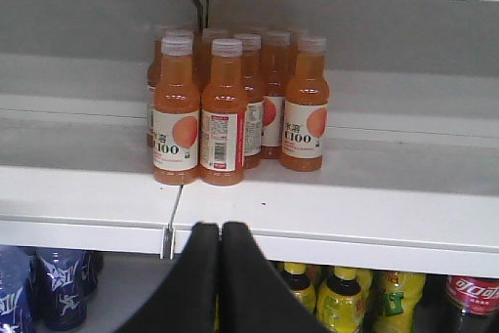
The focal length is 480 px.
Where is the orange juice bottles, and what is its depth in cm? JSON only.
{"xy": [228, 109], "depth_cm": 63.2}
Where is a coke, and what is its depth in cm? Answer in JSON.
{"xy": [474, 308], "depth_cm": 72.7}
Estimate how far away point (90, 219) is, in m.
0.577
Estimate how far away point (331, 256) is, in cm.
55.9
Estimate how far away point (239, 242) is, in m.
0.104
